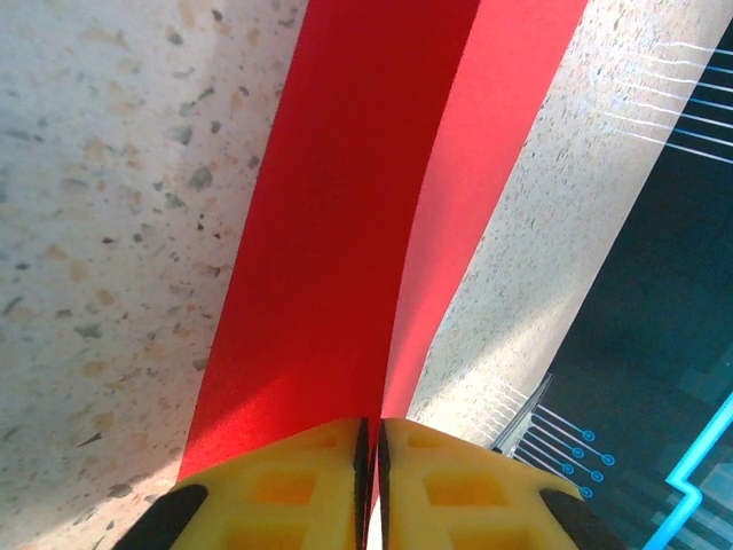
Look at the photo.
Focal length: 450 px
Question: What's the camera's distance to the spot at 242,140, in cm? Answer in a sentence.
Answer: Along the camera's viewing axis, the spot at 242,140 is 6.6 cm out.

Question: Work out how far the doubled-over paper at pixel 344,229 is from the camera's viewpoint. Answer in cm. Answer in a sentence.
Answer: The distance between the lens and the doubled-over paper at pixel 344,229 is 7.4 cm.

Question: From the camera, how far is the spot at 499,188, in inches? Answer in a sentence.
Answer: From the lens, the spot at 499,188 is about 6.2 in away.

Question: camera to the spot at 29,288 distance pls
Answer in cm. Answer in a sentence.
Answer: The distance between the lens and the spot at 29,288 is 5.2 cm.

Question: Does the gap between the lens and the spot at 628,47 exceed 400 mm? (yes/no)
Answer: no

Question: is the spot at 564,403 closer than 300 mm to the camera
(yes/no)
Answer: no

